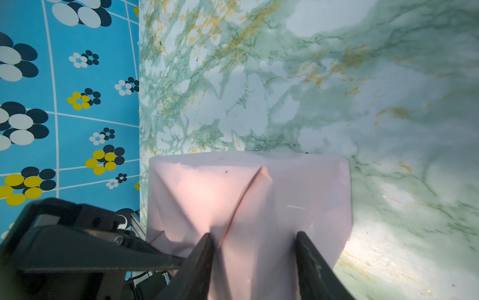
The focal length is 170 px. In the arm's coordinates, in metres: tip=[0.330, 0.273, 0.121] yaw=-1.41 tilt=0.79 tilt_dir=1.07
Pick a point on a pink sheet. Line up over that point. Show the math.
Pink sheet: pixel (250, 197)
Going straight down, the gripper lands at: (251, 240)
Gap right in the picture ≈ 0.011 m
Gap up in the picture ≈ 0.029 m
Picture right, in the arm's axes = (cos(yaw), sin(yaw)) = (cos(-1.41), sin(-1.41)) = (0.160, -0.987)
Picture up, in the arm's axes = (-sin(yaw), cos(yaw)) = (0.987, 0.160)
Move = gap right × picture right + gap up × picture up = 0.011 × (0.160, -0.987) + 0.029 × (0.987, 0.160) = (0.030, -0.006) m
New position = tip + move = (0.330, 0.273) + (0.030, -0.006) = (0.360, 0.267) m
Length of the move = √(0.030² + (-0.006)²) = 0.031 m
Lined up before moving (within 0.02 m)? 0.031 ≥ 0.02, so no
